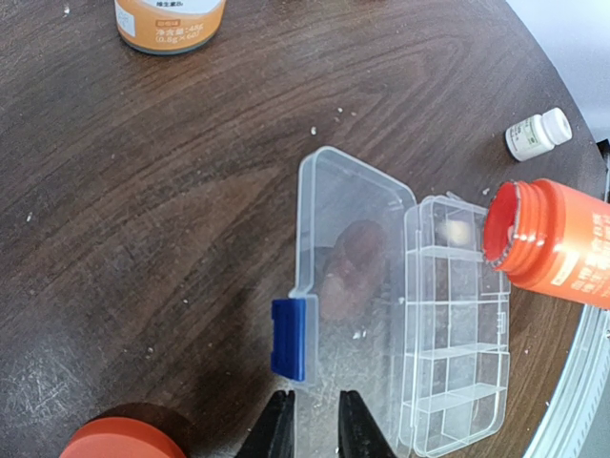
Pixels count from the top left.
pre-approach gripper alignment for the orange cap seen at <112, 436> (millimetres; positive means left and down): [+66, +3]
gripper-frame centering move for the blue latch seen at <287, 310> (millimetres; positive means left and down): [+9, -29]
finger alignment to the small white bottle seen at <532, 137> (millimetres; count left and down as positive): [-160, -75]
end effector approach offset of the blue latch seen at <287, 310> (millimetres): 13
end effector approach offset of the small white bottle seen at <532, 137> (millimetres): 145
